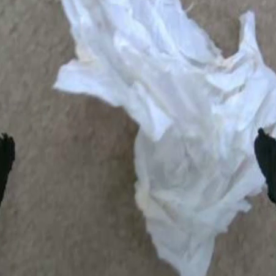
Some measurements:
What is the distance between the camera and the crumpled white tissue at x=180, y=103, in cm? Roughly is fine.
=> 12
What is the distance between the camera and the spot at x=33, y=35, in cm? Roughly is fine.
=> 14
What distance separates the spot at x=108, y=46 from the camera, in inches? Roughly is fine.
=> 4
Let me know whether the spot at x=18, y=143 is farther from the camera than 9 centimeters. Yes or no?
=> Yes.
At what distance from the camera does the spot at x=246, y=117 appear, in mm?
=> 128
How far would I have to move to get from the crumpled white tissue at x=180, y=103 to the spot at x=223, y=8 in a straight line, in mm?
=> 61
